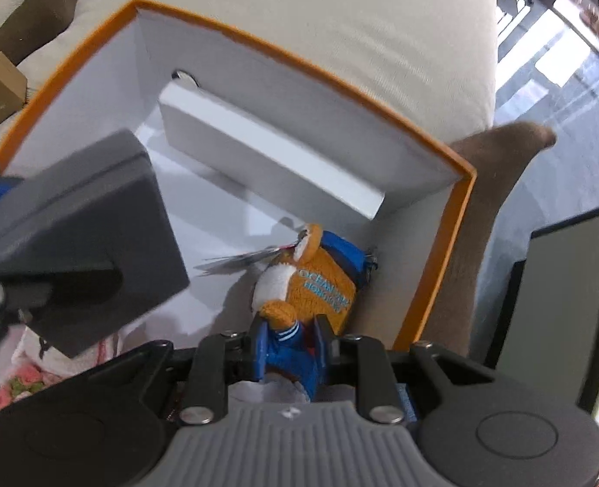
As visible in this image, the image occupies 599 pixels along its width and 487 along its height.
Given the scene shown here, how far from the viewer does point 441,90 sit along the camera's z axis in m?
0.340

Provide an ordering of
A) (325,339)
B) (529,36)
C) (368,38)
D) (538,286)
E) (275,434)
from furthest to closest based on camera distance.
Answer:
(529,36)
(538,286)
(368,38)
(325,339)
(275,434)

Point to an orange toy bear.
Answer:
[311, 282]

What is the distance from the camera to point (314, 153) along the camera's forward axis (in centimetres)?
23.1

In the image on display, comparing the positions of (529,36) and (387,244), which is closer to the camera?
(387,244)

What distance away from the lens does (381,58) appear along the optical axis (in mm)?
332

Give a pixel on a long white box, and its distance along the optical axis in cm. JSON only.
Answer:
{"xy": [272, 157], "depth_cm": 22.5}

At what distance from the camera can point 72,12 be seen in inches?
10.41

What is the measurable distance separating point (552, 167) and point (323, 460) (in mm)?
1377

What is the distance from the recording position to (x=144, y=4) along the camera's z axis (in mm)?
161

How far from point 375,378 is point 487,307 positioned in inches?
31.26

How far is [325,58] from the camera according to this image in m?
0.318

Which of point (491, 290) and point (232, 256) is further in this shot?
point (491, 290)

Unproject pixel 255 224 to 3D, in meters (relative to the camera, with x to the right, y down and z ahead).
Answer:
(-0.038, -0.016, 0.277)

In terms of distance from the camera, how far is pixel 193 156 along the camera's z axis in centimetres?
27.4

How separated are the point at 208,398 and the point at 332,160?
0.200 meters

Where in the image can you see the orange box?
[437,282]

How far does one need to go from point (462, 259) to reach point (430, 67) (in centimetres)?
24.8

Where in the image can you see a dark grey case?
[78,230]

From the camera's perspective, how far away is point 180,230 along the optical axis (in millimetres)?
264

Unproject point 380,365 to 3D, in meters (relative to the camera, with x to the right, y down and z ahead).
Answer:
(0.022, 0.032, 0.080)
